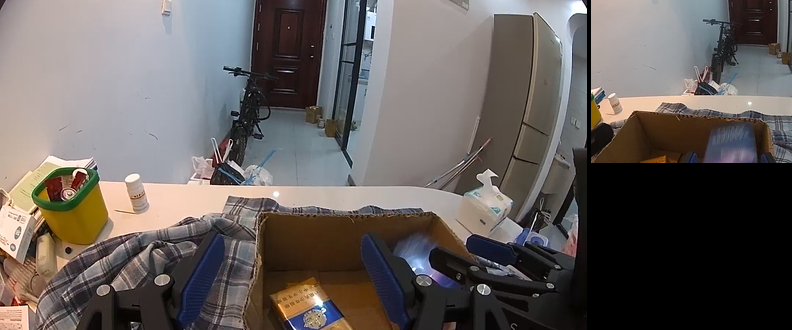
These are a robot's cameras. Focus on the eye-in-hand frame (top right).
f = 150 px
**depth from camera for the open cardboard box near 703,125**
It's 18.9cm away.

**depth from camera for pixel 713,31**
It's 257.1cm away.

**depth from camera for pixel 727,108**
It's 35.2cm away.

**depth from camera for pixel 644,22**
It's 110.2cm away.

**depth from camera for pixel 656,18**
It's 122.1cm away.

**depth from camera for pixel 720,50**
It's 191.7cm away.

